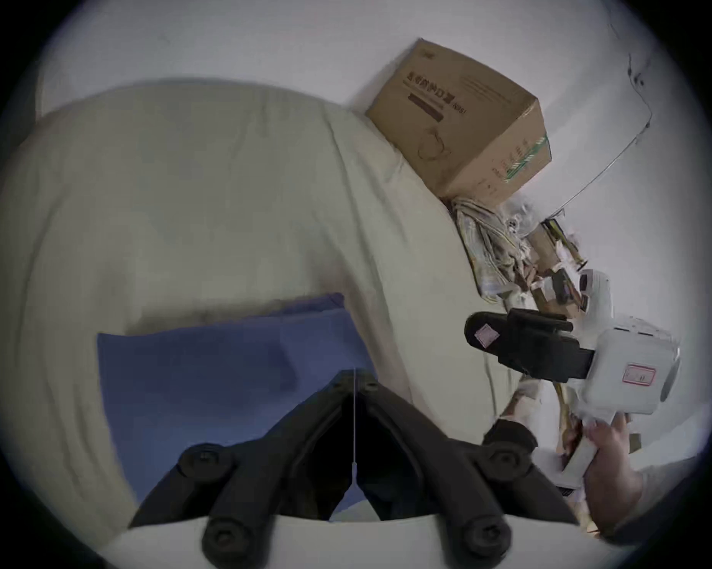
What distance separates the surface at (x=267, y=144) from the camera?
About 33.0 cm from the camera.
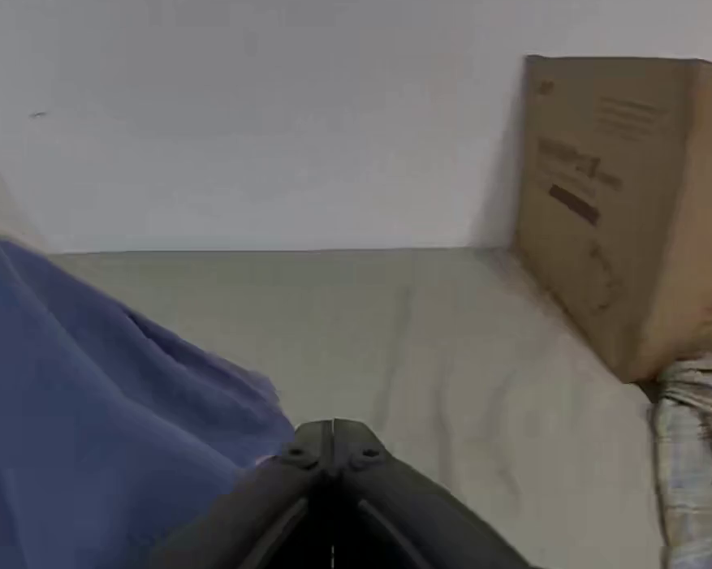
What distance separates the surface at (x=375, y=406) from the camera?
About 62.7 cm from the camera.
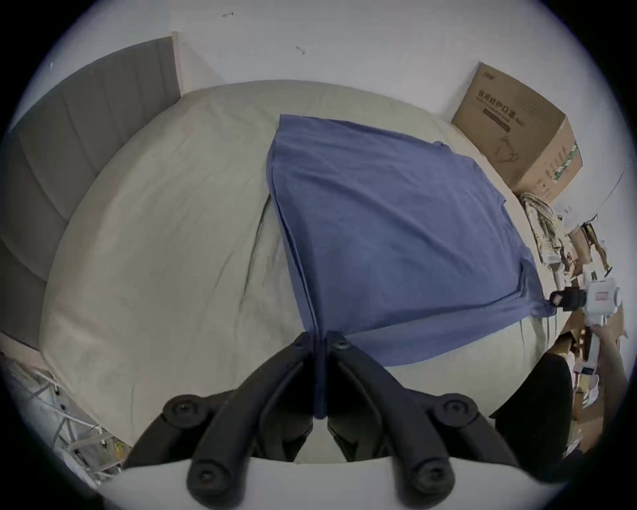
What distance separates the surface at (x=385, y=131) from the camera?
About 37.0 cm from the camera.
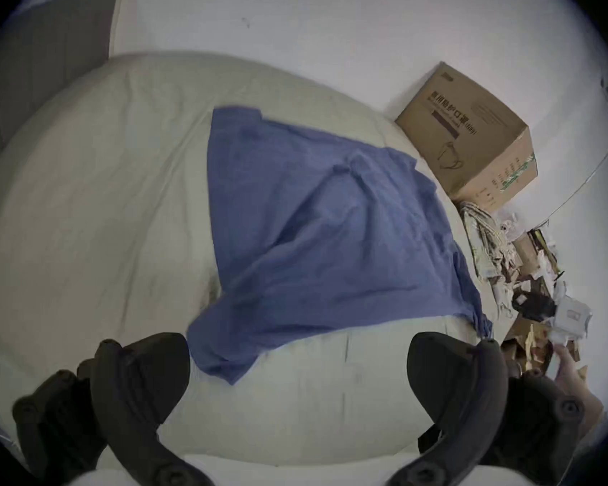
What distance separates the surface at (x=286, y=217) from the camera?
About 26.1 cm from the camera.
